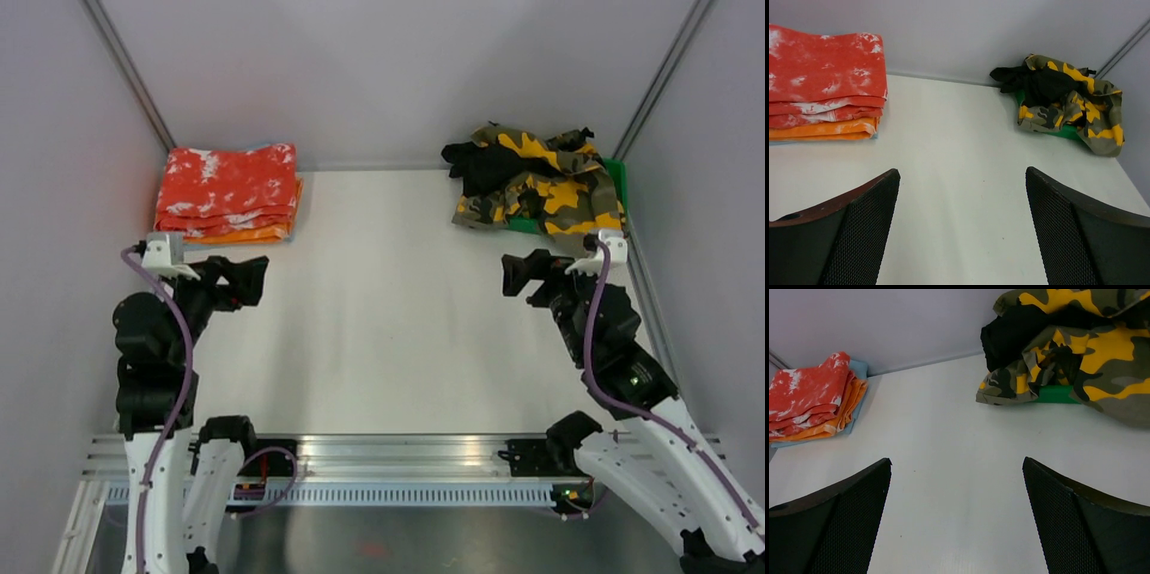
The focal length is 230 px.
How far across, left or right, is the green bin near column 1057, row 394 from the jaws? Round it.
20 centimetres right
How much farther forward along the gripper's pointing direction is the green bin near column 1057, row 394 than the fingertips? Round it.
About 27 centimetres
